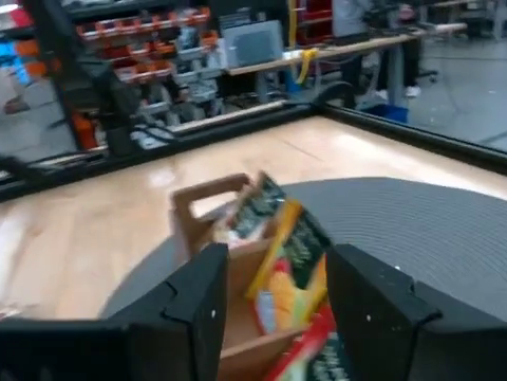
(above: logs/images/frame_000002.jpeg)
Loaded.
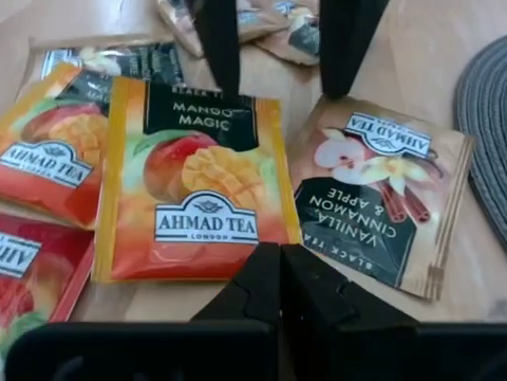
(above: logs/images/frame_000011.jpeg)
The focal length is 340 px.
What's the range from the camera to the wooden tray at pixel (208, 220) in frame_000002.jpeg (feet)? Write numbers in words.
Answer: one foot
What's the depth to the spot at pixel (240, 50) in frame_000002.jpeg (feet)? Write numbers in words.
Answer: seven feet
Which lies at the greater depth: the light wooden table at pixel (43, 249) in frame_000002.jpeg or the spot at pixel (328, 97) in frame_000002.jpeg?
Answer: the spot at pixel (328, 97) in frame_000002.jpeg
